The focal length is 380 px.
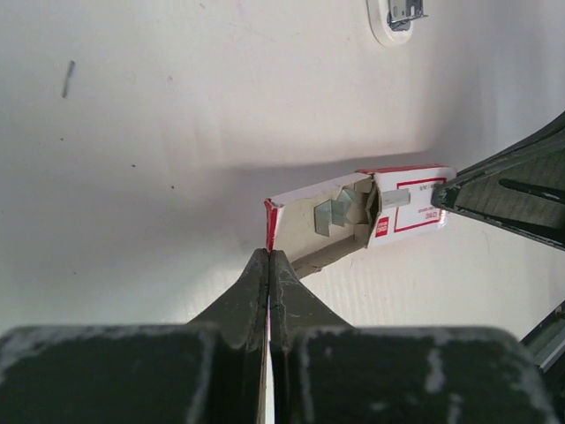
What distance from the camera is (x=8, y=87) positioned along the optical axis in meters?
0.114

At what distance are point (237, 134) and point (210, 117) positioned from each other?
14 millimetres

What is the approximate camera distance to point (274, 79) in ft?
0.557

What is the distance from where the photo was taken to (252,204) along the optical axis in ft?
0.544

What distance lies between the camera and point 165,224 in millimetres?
144

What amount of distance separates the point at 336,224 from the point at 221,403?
0.479ft

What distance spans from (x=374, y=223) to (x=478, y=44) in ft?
0.556

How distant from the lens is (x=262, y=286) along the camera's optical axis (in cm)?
10.4

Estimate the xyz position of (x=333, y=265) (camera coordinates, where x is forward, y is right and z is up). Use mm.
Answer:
(195, 26, -27)

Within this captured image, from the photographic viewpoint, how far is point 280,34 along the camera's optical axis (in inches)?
6.70

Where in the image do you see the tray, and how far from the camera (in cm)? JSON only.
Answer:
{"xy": [295, 221], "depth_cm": 16.9}

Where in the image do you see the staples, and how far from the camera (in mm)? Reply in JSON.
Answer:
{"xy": [336, 212], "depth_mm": 181}

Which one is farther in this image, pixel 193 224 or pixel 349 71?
pixel 349 71

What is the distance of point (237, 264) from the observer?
16.3cm

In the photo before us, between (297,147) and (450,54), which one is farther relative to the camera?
(450,54)

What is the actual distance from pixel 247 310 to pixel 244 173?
8.5 cm

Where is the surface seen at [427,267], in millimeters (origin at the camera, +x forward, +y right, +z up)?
(243, 92, -35)

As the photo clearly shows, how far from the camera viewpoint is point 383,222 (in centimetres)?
19.4

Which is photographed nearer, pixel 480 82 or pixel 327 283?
pixel 327 283
